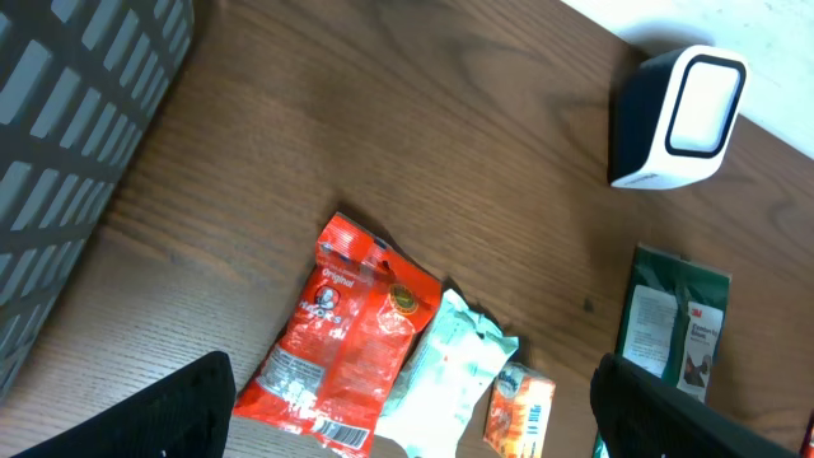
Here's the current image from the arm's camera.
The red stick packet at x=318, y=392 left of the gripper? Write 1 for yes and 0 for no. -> 1
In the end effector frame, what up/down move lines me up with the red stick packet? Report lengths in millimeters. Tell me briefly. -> Around 164 mm down, I think.
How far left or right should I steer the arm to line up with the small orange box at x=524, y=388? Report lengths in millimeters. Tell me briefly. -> Close to 94 mm to the right.
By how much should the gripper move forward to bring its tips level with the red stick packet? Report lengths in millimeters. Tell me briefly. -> About 144 mm, forward only.
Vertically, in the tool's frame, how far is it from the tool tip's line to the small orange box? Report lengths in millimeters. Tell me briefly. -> The small orange box is 190 mm down.
